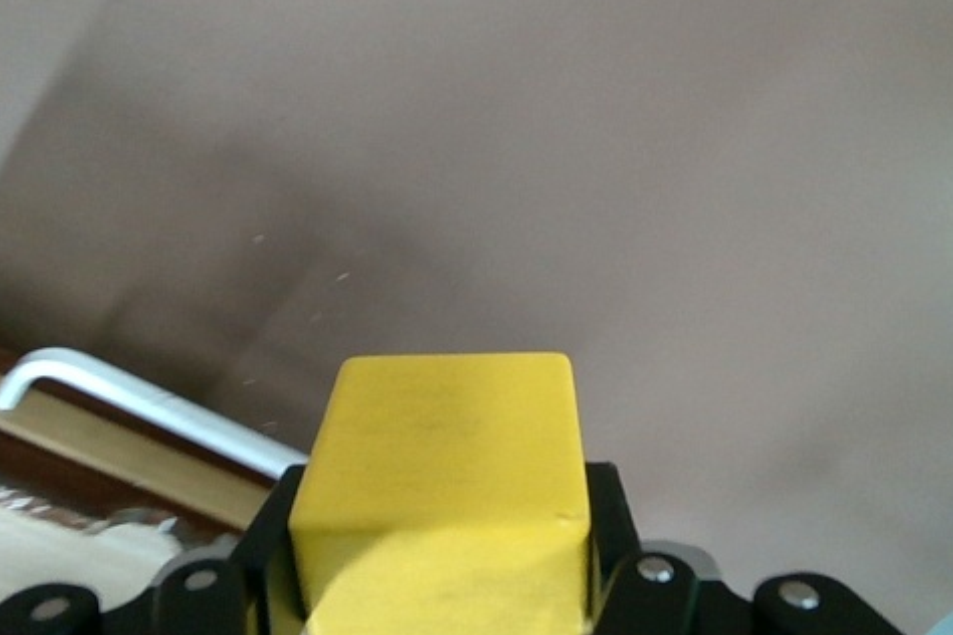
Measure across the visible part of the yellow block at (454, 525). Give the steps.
Real span ~ 5.0 cm
Endpoints: (290, 525), (588, 525)
Span in pixels = 588 - 290 = 298 px
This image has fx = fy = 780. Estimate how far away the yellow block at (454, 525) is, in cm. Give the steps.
Distance from the camera = focal length * real span / span in pixels = 780 * 5.0 / 298 = 13.1 cm
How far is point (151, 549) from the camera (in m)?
0.33
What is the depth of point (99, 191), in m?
0.44
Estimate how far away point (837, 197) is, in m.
0.51
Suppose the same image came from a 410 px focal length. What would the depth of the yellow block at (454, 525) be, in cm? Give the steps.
Distance from the camera = focal length * real span / span in pixels = 410 * 5.0 / 298 = 6.9 cm
